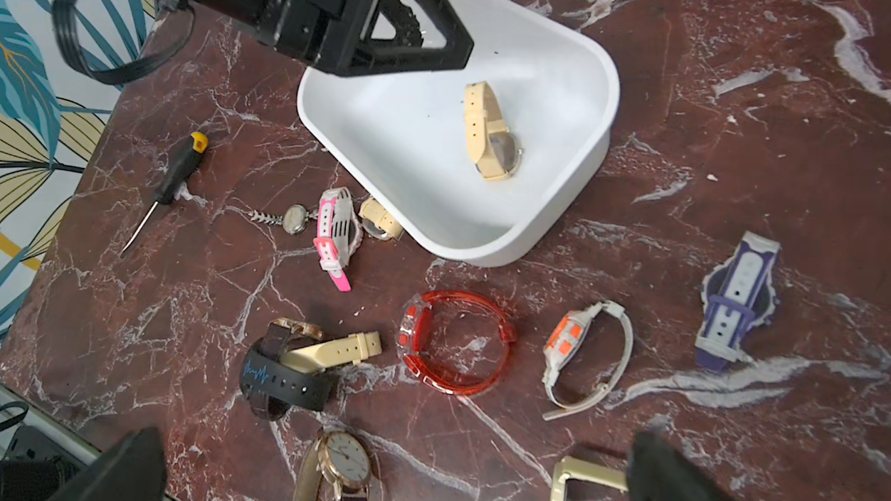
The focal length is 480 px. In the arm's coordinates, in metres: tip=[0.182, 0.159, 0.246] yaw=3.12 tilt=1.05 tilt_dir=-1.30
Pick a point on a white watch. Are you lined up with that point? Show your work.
White watch: pixel (566, 340)
Going straight down, the gripper lands at: (565, 469)
Offset right in the picture ≈ 0.011 m
Offset up in the picture ≈ 0.061 m
Picture right, in the arm's axes = (cos(yaw), sin(yaw)) = (cos(3.12), sin(3.12)) = (-1.000, 0.022)
Picture up, in the arm's axes = (-sin(yaw), cos(yaw)) = (-0.022, -1.000)
Move = offset right × picture right + offset up × picture up = 0.011 × (-1.000, 0.022) + 0.061 × (-0.022, -1.000) = (-0.012, -0.061) m
New position = tip + move = (0.182, 0.159) + (-0.012, -0.061) = (0.170, 0.098) m
Length of the move = √((-0.012)² + (-0.061)²) = 0.062 m
Lined up (within 0.02 m)? 0.062 ≥ 0.02, so no
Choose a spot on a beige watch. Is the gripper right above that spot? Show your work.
Beige watch: pixel (490, 141)
Going straight down, the gripper lands at: (565, 469)
Offset right in the picture ≈ -0.016 m
Offset up in the picture ≈ 0.190 m
Picture right, in the arm's axes = (cos(yaw), sin(yaw)) = (cos(3.12), sin(3.12)) = (-1.000, 0.022)
Picture up, in the arm's axes = (-sin(yaw), cos(yaw)) = (-0.022, -1.000)
Move = offset right × picture right + offset up × picture up = -0.016 × (-1.000, 0.022) + 0.190 × (-0.022, -1.000) = (0.012, -0.190) m
New position = tip + move = (0.182, 0.159) + (0.012, -0.190) = (0.194, -0.031) m
Length of the move = √(0.012² + (-0.190)²) = 0.190 m
Lined up (within 0.02 m)? 0.190 ≥ 0.02, so no
